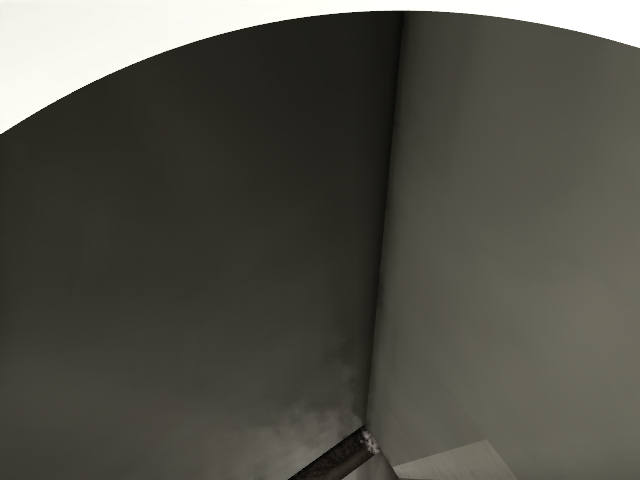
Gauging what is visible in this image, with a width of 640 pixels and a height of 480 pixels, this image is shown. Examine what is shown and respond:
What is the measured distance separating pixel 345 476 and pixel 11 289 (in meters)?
2.492

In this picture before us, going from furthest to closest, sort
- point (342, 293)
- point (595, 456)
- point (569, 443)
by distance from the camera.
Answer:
point (342, 293) > point (569, 443) > point (595, 456)

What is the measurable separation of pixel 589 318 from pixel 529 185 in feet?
0.324

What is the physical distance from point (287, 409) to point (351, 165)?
2.516ft

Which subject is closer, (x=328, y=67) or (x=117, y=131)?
(x=117, y=131)

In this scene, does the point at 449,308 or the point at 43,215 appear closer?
the point at 43,215

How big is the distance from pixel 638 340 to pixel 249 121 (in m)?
0.274

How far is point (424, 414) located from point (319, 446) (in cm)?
125.7

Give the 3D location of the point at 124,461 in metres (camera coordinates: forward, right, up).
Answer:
(0.613, -0.296, -0.336)

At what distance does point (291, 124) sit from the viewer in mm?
291

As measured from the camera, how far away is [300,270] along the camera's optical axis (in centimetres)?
46.8

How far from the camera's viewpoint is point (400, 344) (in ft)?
2.402

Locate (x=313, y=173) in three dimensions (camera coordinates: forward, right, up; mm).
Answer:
(347, -6, 57)

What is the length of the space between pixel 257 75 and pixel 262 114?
0.029m

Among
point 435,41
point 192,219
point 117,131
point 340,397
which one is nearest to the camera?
point 117,131

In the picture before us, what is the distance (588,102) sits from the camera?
0.192 meters

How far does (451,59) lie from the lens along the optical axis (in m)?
0.255

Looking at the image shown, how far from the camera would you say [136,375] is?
0.437 m

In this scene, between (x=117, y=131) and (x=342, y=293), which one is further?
(x=342, y=293)

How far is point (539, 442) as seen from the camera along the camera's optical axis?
43.2cm

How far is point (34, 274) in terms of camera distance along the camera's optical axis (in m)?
0.263

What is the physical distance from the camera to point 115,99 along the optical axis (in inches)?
8.25

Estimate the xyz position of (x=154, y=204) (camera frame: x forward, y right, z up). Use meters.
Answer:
(0.275, -0.113, 0.024)
